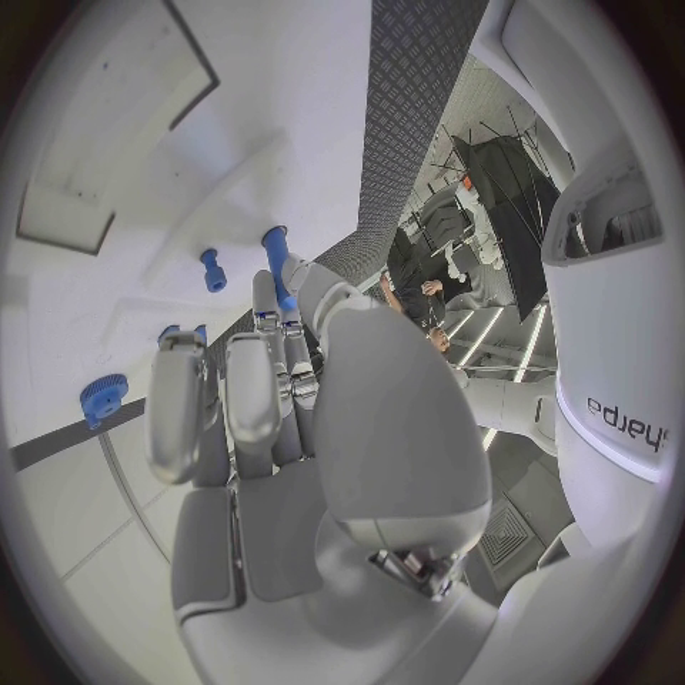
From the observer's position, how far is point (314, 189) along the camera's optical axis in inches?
4.81

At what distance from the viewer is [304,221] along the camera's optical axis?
5.91 inches

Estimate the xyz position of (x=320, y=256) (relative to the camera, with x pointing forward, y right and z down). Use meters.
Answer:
(0.242, -0.021, -0.090)

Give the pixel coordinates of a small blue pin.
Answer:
[211, 270]

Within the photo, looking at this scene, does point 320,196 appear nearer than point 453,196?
Yes

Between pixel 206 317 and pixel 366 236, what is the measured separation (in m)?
0.234

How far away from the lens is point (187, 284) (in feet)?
0.372

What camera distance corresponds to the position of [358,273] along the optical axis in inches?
18.13

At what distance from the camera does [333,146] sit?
0.096 meters

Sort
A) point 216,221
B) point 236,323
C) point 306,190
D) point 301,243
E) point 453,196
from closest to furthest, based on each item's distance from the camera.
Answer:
point 216,221
point 306,190
point 301,243
point 236,323
point 453,196

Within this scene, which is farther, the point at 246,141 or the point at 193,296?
the point at 193,296

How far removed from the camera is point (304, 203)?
0.425 feet

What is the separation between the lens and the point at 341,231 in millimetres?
212

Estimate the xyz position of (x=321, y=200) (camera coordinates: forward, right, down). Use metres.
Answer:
(0.140, -0.012, -0.091)

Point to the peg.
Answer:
[276, 263]

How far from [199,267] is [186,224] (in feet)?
0.119

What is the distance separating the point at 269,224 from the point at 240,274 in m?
0.051

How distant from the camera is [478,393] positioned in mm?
352

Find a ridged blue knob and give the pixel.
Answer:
[102,398]

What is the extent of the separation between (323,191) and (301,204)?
0.019 metres
